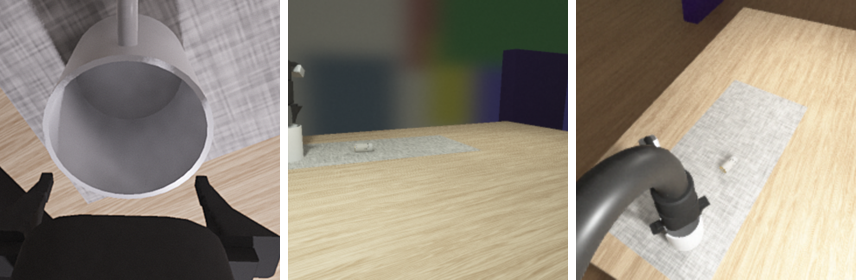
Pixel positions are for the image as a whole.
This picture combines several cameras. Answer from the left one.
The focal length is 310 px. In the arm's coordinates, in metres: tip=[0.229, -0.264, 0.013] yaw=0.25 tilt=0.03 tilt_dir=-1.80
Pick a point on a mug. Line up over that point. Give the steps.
Mug: at (128, 106)
Spot straight below the gripper: (126, 93)
Error right in the picture ≈ 0.002 m
Error up in the picture ≈ -0.012 m
Picture right, in the arm's axes = (cos(yaw), sin(yaw)) = (cos(0.25), sin(0.25)) = (0.969, 0.247)
Picture up, in the arm's axes = (-sin(yaw), cos(yaw)) = (-0.247, 0.969)
Move = error right × picture right + error up × picture up = 0.002 × (0.969, 0.247) + (-0.012) × (-0.247, 0.969) = (0.005, -0.011) m
Goal = tip + move = (0.229, -0.264) + (0.005, -0.011) = (0.234, -0.275) m
Distance to move = √(0.005² + (-0.011)²) = 0.012 m
Already lined up (within 0.02 m)? 0.012 < 0.02, so yes
